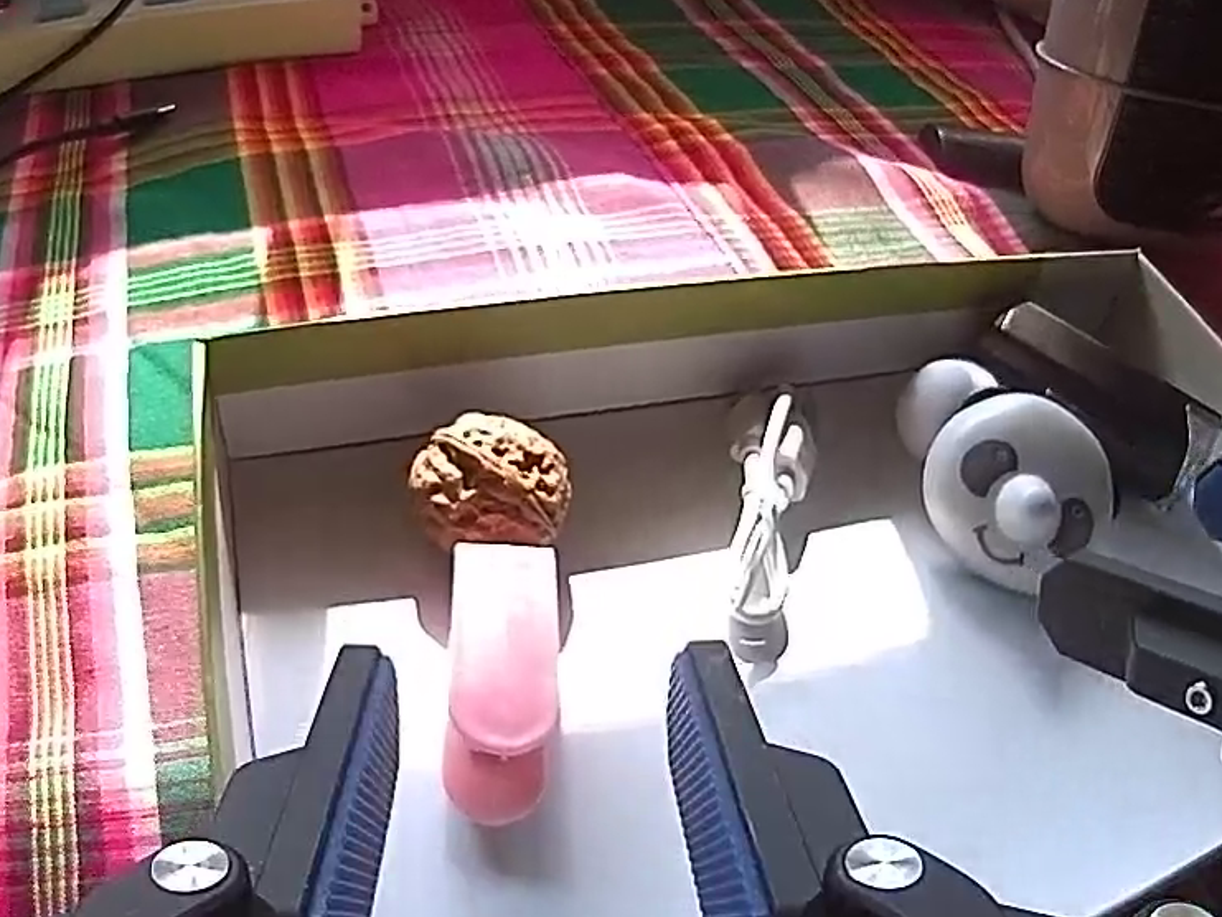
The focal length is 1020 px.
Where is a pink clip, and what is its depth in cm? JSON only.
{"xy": [498, 589], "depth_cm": 16.9}
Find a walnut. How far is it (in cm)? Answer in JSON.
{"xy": [490, 477], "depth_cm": 18.5}
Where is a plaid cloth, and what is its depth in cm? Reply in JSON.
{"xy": [573, 106], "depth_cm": 33.8}
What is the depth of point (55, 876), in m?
0.15
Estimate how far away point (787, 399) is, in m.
0.21
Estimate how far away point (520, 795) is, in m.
0.16
